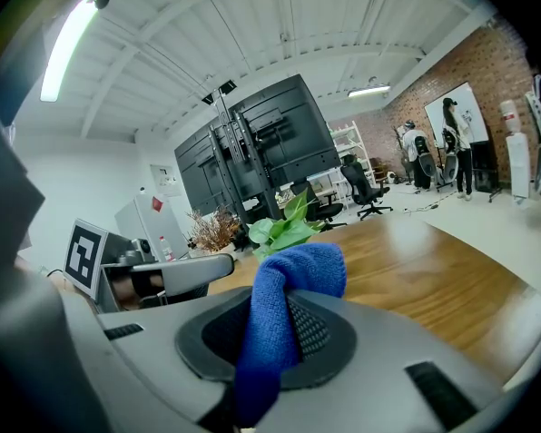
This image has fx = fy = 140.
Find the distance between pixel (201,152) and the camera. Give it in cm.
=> 83.6
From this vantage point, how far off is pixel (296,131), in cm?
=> 73.4
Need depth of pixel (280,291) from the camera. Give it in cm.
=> 9.2
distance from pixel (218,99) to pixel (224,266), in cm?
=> 104.3
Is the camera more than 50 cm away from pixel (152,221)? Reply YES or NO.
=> YES
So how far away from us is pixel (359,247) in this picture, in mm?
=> 346
